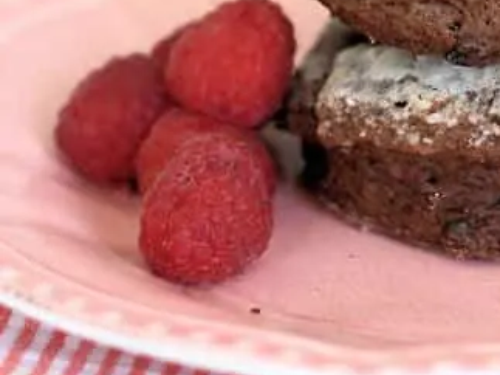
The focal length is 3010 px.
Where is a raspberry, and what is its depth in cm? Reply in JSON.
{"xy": [208, 213], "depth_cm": 40.0}
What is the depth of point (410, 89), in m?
0.414
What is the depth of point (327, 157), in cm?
42.5
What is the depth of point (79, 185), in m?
0.427
